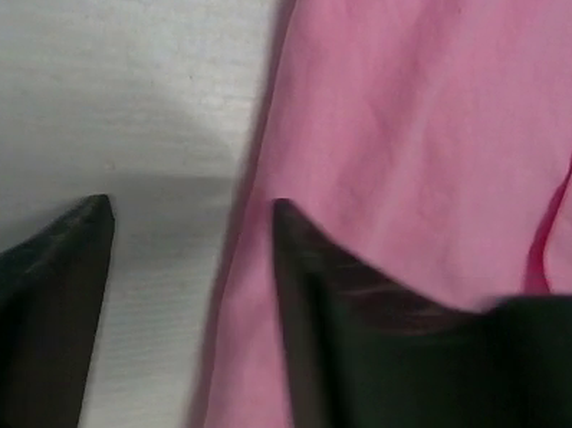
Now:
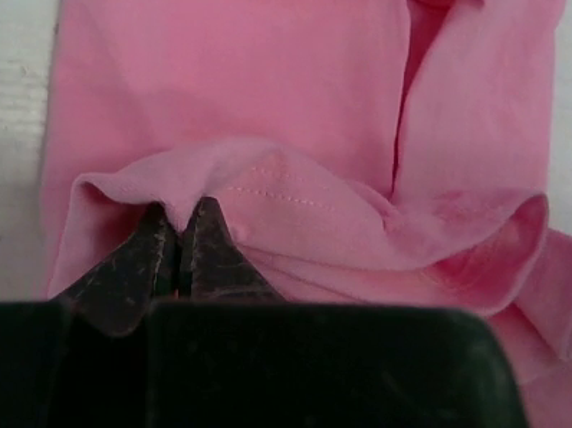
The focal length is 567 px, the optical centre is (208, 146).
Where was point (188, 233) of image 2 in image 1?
on the gripper
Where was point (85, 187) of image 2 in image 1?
moved
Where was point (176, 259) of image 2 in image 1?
on the gripper
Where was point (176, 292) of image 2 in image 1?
on the gripper
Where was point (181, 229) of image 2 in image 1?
on the gripper
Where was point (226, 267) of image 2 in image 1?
on the gripper
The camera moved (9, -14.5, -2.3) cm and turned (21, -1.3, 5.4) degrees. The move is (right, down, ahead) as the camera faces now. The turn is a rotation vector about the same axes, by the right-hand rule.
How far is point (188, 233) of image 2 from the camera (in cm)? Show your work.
Match in image 1: it moves with the camera, so can't triangulate
Estimated depth ≈ 11.5 cm
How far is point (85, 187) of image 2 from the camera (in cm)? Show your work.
Match in image 1: it moved, so can't triangulate
Estimated depth ≈ 14.6 cm
